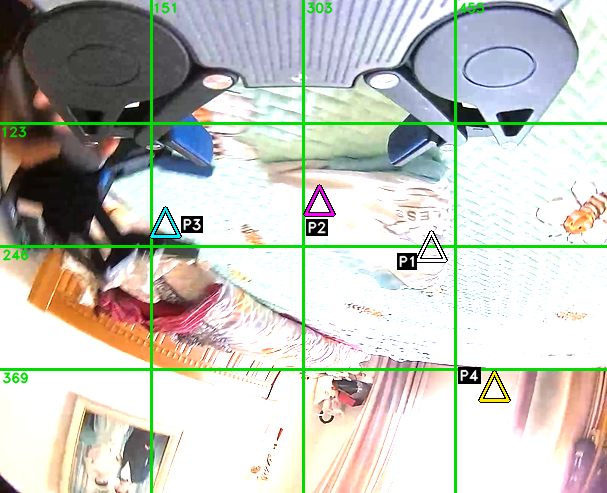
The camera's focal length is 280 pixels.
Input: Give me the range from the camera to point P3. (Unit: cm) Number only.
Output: 70.0
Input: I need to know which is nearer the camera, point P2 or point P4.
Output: point P2
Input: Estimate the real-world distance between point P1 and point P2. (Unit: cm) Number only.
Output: 15.0
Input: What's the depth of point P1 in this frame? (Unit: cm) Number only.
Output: 31.9
